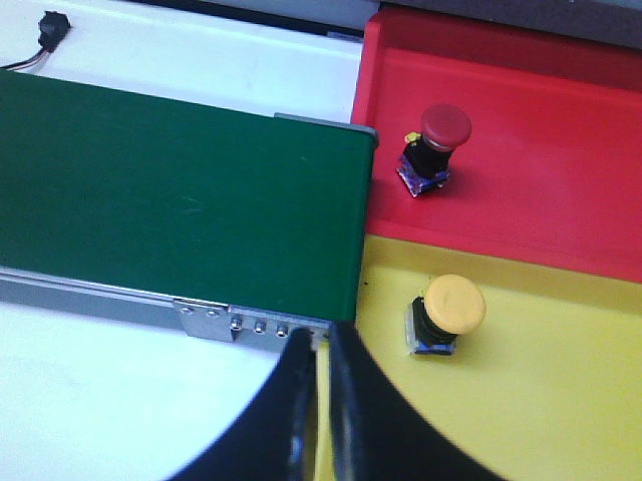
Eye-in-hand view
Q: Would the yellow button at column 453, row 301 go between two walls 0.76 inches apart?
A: No
